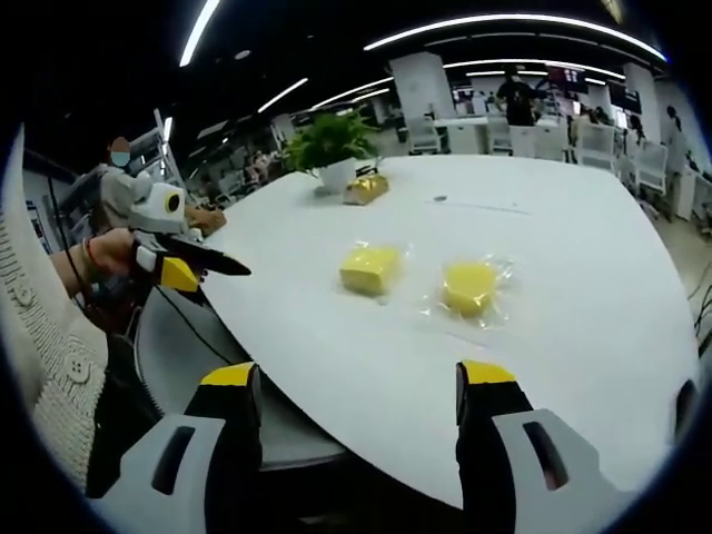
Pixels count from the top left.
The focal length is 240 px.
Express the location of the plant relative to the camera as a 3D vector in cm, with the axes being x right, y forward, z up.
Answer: (-8.7, 78.0, 45.7)
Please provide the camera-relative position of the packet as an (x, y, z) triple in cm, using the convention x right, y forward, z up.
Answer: (3.2, 73.1, 24.5)
